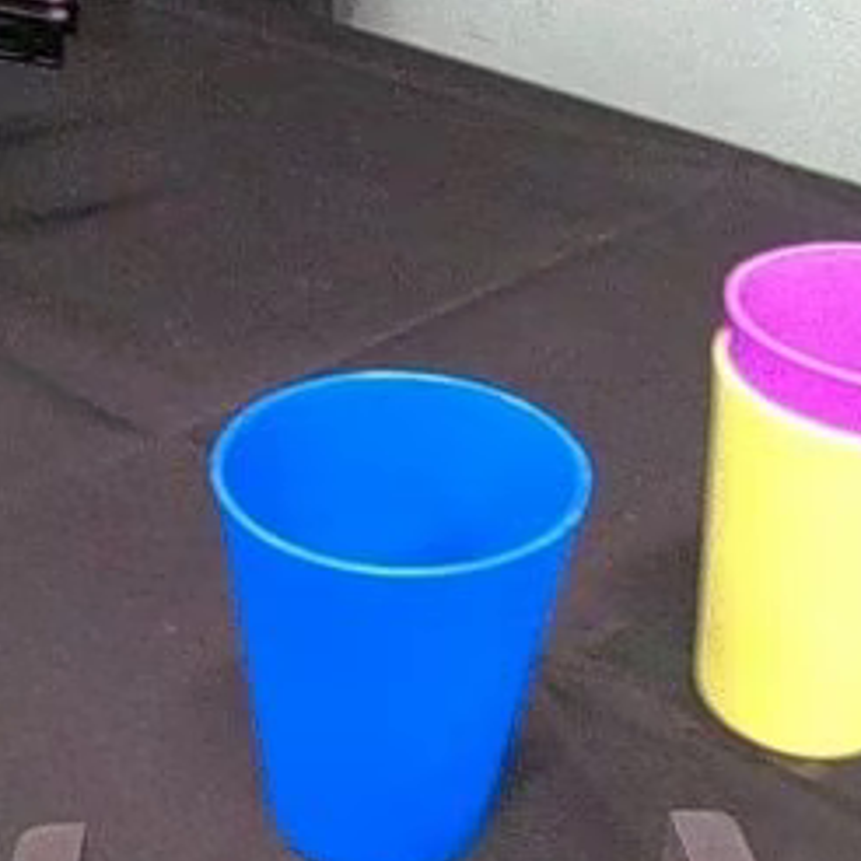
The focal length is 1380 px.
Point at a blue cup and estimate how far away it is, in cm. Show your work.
Location: (404, 512)
Edges: (287, 835), (433, 375)
Span in the image = √((433 - 287)² + (835 - 375)²) = 483 px
Real span ≈ 9.2 cm
Depth = focal length · real span / span in the image = 1380 · 9.2 / 483 = 26.3 cm
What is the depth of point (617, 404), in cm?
41.7
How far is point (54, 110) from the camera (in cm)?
62.9
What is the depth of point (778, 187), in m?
0.561
